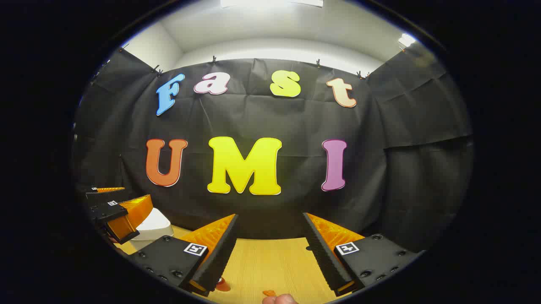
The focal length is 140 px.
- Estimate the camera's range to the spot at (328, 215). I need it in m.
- roughly 0.66 meters
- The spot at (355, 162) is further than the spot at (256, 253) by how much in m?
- roughly 0.17 meters
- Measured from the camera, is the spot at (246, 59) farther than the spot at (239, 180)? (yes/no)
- yes
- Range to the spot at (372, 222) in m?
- roughly 0.63 meters
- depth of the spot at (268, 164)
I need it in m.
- roughly 0.63 meters
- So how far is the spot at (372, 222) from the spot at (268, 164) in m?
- roughly 0.86 meters
